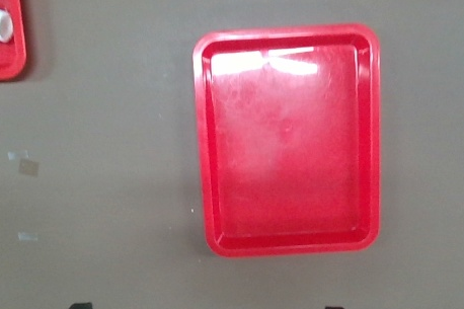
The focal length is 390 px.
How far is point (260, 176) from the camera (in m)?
0.610
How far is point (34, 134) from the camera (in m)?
0.601
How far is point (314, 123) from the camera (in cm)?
59.6
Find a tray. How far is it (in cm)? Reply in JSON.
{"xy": [289, 96], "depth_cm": 58.9}
